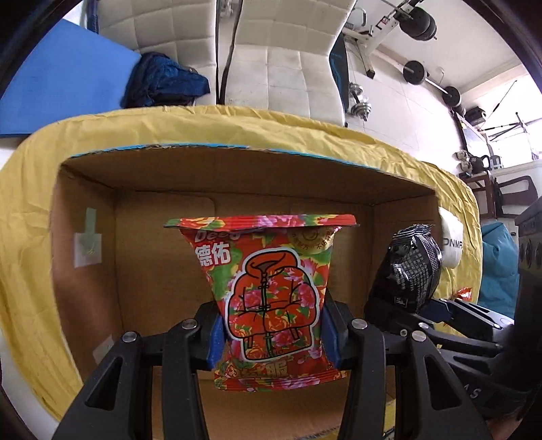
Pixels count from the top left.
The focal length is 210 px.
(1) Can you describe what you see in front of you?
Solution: A black gripper holds a colourful, mostly red bag with a fist design over an open cardboard box on a yellow cloth, with white padded seats and some weights in the background.
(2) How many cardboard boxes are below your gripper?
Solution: One
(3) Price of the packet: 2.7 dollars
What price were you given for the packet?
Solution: The packet's price is 2.7 dollars.
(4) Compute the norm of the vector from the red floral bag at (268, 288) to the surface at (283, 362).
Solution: 42 mm
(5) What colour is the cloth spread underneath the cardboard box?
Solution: Yellow
